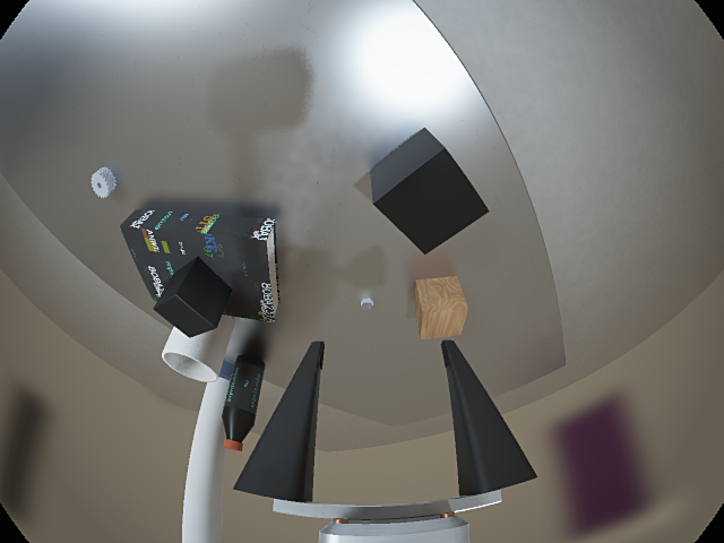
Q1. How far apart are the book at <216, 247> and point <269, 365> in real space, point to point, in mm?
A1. 291 mm

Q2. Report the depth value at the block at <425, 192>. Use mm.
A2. 159 mm

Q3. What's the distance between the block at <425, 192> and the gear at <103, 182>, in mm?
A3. 314 mm

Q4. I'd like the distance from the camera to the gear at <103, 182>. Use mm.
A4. 175 mm

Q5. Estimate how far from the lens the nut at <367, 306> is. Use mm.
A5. 316 mm

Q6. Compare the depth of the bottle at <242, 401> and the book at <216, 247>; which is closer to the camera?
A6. the book

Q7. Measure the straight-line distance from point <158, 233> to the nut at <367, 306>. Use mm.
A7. 243 mm

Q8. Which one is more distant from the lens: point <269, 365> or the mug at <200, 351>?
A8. point <269, 365>

